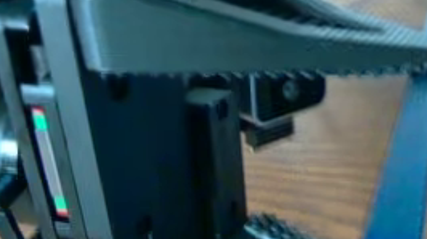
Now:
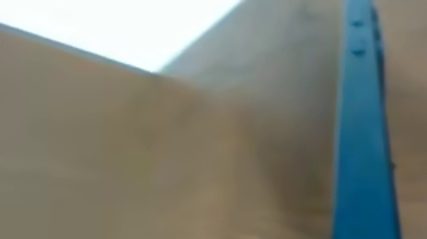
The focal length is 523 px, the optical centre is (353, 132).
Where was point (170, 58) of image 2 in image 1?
hidden
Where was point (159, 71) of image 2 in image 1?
hidden
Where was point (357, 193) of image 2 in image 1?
on the gripper
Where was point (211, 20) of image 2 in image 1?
out of view
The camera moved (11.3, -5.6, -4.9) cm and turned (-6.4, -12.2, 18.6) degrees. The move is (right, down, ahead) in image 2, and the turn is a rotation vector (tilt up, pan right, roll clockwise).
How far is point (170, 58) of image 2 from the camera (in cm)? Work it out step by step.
Match in image 1: hidden, so can't triangulate
Estimated depth: about 90.1 cm
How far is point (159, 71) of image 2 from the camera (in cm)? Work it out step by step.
Match in image 1: hidden, so can't triangulate
Estimated depth: about 93.6 cm
